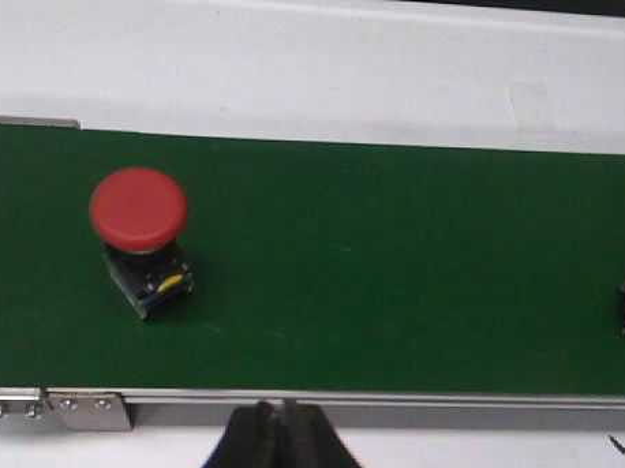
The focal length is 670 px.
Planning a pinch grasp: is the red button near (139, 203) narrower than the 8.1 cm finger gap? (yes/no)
yes
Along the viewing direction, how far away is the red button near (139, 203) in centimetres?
27.4 cm
